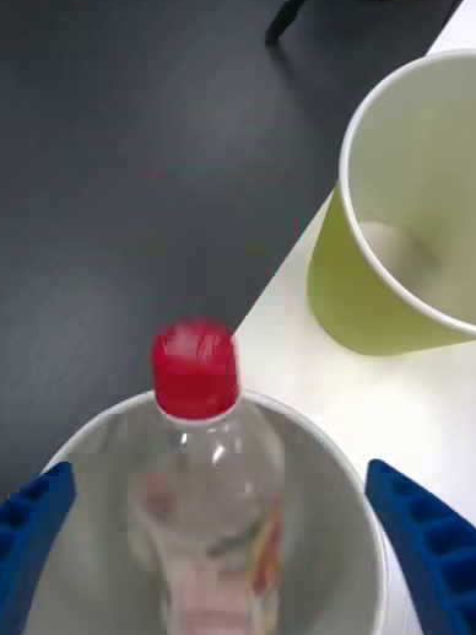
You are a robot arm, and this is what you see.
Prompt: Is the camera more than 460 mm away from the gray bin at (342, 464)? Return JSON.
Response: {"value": false}

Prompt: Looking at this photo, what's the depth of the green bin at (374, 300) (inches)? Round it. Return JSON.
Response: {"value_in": 14}

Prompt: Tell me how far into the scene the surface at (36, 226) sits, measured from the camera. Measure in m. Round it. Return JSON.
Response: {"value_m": 1.36}

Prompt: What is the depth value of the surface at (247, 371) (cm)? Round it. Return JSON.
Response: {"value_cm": 52}

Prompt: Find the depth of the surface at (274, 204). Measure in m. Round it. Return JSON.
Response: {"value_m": 1.41}

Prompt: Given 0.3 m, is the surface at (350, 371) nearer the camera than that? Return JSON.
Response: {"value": false}

